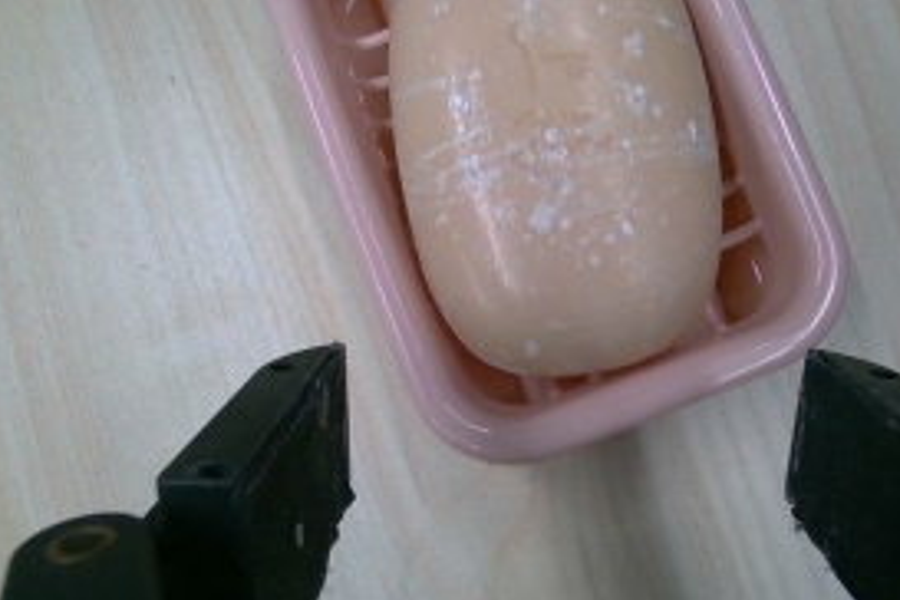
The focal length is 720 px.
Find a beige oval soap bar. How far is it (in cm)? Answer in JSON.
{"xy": [555, 150], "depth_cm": 12.2}
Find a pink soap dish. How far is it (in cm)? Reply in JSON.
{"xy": [512, 417], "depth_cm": 13.0}
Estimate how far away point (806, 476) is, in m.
0.09
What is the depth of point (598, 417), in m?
0.13
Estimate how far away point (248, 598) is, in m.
0.07
